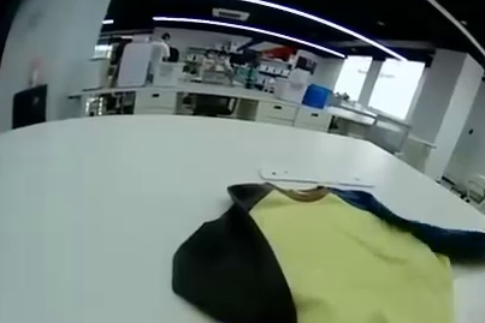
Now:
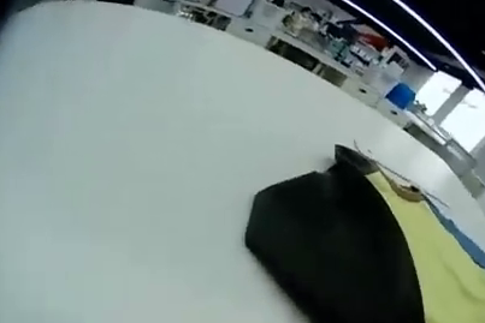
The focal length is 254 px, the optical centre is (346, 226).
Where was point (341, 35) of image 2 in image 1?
[244, 61]
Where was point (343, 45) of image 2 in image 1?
[250, 68]
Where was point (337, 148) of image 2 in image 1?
[230, 189]
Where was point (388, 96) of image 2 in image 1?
[303, 102]
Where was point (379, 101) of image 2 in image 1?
[298, 110]
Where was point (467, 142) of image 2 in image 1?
[398, 111]
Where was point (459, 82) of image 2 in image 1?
[370, 58]
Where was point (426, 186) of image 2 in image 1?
[340, 177]
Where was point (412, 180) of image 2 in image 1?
[321, 179]
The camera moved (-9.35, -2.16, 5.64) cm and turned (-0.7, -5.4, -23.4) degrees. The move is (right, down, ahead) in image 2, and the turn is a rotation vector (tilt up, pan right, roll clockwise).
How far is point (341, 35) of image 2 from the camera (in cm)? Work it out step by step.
Match in image 1: (244, 61)
Lens distortion: too large to triangulate
Depth ≈ 484.4 cm
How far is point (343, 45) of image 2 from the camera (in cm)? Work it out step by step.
Match in image 1: (250, 68)
Lens distortion: too large to triangulate
Depth ≈ 466.8 cm
